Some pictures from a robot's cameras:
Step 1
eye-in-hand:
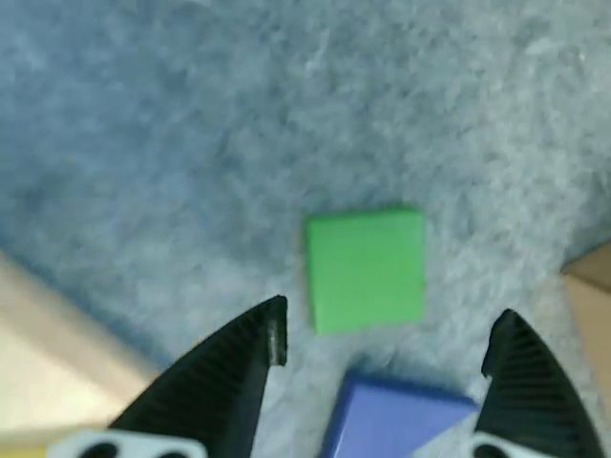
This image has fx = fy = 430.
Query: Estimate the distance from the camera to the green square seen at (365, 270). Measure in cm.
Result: 13.0
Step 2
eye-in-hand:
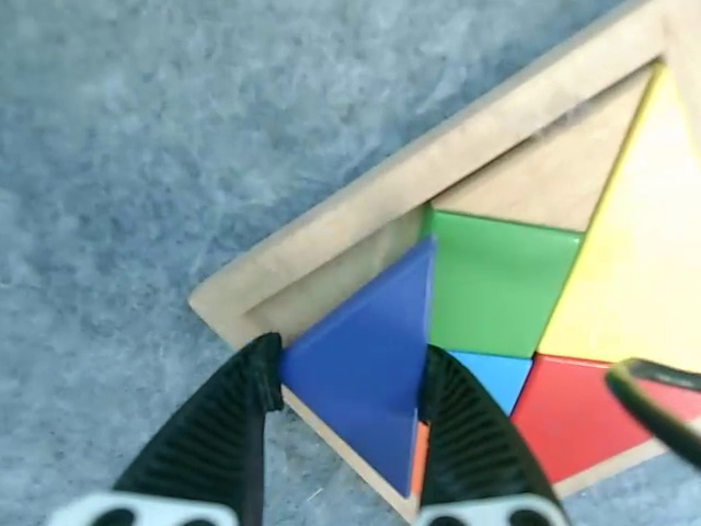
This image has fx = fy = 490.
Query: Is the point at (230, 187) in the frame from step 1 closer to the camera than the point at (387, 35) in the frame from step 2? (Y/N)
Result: N.
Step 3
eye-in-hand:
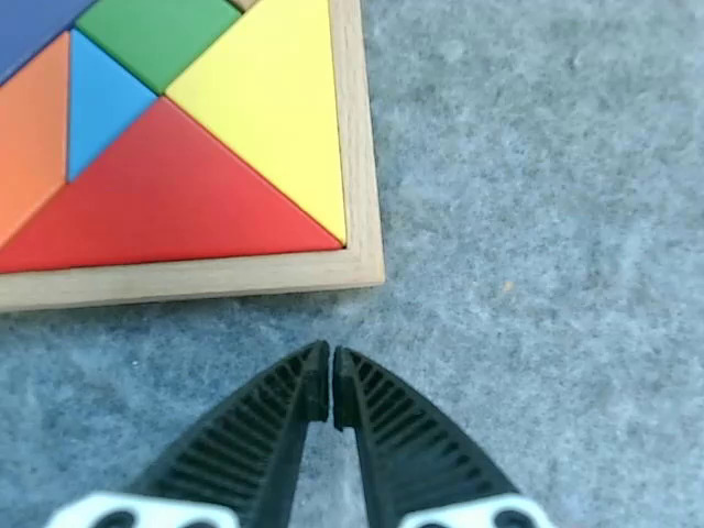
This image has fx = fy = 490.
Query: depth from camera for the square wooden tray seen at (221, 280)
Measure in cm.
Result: 13.4
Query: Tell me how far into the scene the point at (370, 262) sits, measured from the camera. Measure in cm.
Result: 13.8
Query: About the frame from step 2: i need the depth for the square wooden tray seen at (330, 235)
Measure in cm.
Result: 10.8
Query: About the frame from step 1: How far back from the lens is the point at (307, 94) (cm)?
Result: 12.3
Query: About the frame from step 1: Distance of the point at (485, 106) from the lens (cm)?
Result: 13.5
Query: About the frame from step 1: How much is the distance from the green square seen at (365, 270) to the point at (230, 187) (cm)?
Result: 4.7
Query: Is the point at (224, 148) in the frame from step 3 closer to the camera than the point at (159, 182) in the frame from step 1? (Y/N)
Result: N.
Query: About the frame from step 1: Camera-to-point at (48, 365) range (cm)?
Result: 12.2
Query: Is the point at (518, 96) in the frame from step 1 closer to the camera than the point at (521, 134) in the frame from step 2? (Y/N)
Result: N.
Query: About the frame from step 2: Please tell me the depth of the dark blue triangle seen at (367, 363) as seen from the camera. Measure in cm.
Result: 11.1
